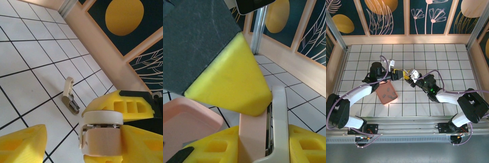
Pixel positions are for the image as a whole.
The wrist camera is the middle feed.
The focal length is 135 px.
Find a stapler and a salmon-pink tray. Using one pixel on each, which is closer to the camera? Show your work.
Stapler: pixel (253, 132), depth: about 7.3 cm
Salmon-pink tray: pixel (181, 119), depth: about 30.9 cm
Compare the depths: 7.3 < 30.9
Closer: stapler
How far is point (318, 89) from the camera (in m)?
0.56
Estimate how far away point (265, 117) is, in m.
0.07
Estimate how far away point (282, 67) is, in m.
0.70
